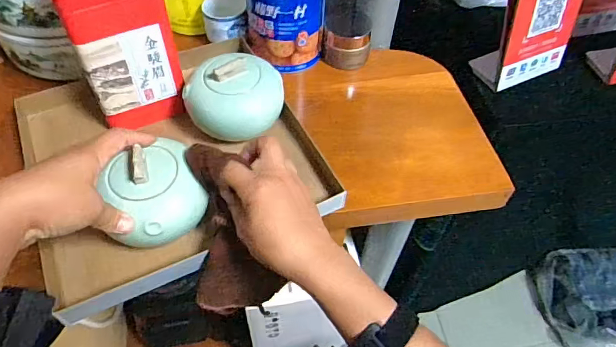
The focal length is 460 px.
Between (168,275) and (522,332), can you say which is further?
(522,332)

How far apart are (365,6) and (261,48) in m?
0.144

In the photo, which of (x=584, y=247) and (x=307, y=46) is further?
(x=584, y=247)

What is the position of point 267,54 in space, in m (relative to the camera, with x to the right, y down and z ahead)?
(-0.052, -0.152, 0.583)

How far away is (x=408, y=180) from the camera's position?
1.680 feet

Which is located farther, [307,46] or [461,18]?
[461,18]

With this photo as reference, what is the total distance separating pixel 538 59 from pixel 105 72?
52.2 cm

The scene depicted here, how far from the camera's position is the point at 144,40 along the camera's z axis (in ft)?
1.493

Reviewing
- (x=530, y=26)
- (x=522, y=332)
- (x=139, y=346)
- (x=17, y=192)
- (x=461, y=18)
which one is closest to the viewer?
(x=17, y=192)

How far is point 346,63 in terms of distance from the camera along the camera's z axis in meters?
0.611

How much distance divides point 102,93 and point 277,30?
0.699 ft

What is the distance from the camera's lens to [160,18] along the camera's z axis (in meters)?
0.448

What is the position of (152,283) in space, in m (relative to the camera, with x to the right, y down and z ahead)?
(-0.140, 0.099, 0.410)

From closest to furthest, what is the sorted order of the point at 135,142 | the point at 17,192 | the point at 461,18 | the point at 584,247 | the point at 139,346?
1. the point at 17,192
2. the point at 135,142
3. the point at 461,18
4. the point at 139,346
5. the point at 584,247

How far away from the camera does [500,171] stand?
0.496 m

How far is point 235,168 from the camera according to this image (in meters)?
0.384

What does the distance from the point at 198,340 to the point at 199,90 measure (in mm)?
753

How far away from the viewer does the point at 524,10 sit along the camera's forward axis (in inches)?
20.95

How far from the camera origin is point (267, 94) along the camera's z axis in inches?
19.78

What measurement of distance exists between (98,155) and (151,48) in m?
0.157

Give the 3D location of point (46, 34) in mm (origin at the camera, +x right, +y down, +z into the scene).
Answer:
(-296, -158, 509)

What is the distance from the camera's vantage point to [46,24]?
0.500m

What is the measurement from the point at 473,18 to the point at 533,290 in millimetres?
845
